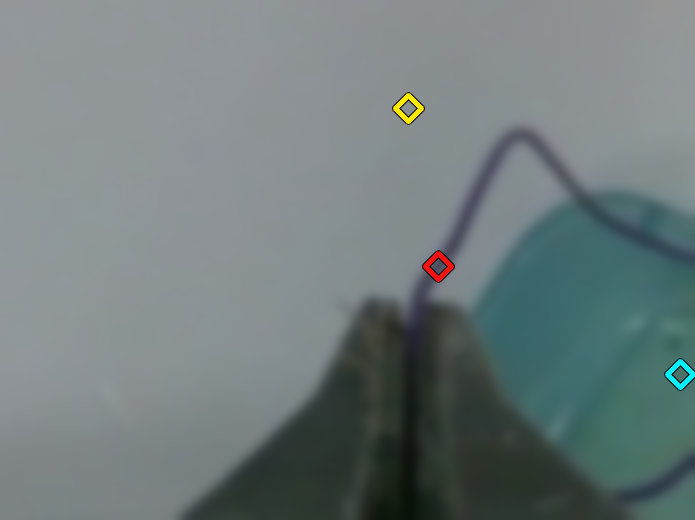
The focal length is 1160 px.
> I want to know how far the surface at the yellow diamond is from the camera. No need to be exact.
57 cm
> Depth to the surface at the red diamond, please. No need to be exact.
62 cm
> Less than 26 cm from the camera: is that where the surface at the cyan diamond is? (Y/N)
N
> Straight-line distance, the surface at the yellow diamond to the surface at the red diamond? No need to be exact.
10 cm
